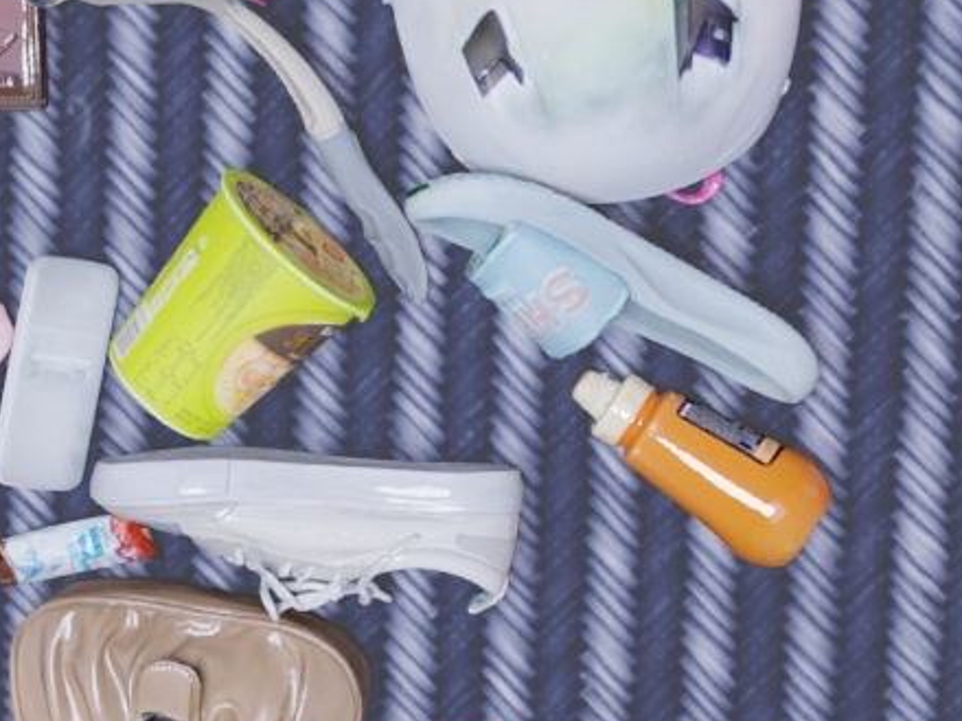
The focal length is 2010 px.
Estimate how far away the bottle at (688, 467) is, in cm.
111.3
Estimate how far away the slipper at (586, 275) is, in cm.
108.8
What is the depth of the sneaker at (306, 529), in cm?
112.8
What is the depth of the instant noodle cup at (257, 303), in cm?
111.8
